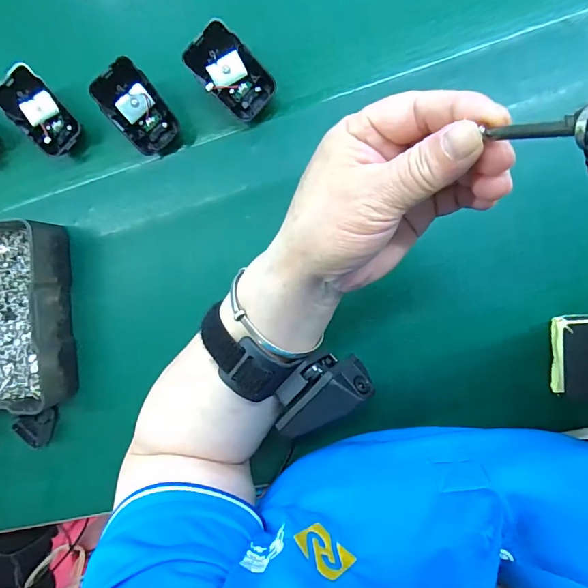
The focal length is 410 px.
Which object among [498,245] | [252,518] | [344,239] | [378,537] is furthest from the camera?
[498,245]

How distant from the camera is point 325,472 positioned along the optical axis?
0.813ft

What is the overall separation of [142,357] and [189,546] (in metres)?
0.204

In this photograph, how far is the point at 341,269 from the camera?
0.195 m

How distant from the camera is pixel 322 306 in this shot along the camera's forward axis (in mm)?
229

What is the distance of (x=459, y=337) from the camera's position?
13.00 inches

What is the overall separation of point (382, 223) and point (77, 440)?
1.230 feet

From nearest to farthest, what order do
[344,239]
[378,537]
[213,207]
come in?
[344,239], [378,537], [213,207]

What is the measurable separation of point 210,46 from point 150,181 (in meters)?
0.119

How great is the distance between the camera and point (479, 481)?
223 millimetres

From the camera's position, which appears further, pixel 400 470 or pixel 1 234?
pixel 1 234

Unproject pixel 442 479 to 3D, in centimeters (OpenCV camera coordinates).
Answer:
(8.3, 10.4, 23.0)

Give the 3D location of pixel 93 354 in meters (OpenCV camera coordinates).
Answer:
(-0.185, 0.056, 0.379)

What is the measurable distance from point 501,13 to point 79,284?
0.415m

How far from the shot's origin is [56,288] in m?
0.361

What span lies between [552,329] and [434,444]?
0.134 meters

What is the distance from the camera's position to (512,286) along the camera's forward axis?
319 mm

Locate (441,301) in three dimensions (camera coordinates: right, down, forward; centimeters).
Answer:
(12.0, 0.6, 33.4)

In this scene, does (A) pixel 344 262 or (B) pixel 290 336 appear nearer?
(A) pixel 344 262

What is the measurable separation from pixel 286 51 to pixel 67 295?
29.3 centimetres

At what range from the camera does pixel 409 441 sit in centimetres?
25.7

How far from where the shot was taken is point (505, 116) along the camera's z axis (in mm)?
150

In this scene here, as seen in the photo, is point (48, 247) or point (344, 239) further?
point (48, 247)
